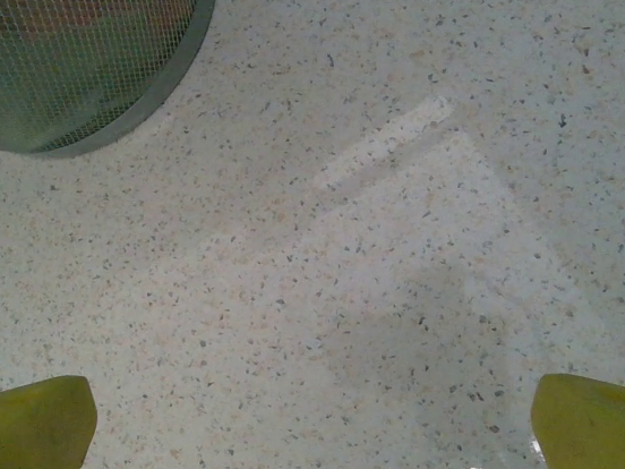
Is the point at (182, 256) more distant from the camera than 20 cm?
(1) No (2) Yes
2
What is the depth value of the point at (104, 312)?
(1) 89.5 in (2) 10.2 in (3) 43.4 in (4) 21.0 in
2
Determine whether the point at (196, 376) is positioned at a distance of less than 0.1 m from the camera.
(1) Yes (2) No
2
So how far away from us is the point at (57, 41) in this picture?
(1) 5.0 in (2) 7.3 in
2
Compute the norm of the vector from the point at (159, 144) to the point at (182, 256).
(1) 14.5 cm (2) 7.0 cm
2
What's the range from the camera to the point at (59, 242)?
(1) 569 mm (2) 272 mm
2
